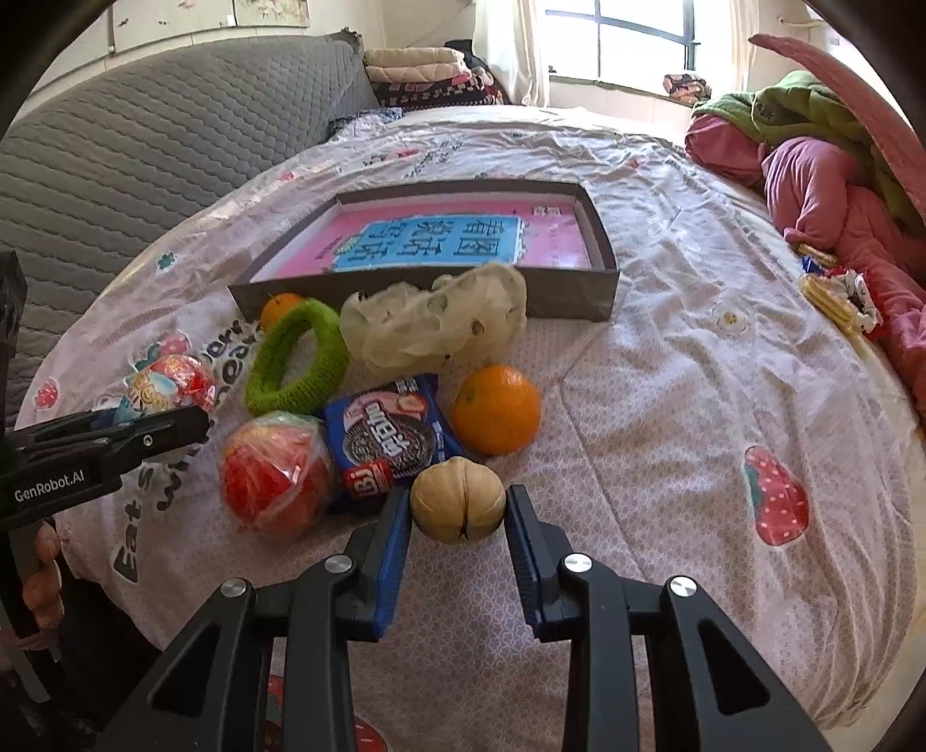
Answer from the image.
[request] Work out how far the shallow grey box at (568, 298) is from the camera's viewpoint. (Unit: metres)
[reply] 0.211 metres
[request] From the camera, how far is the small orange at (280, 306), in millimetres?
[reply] 221 millimetres
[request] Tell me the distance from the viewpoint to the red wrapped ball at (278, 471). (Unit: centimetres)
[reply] 11.0 centimetres
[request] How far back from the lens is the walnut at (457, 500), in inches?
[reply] 4.1 inches
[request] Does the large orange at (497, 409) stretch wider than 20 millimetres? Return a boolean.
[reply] true
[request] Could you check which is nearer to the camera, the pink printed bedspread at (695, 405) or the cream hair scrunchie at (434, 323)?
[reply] the cream hair scrunchie
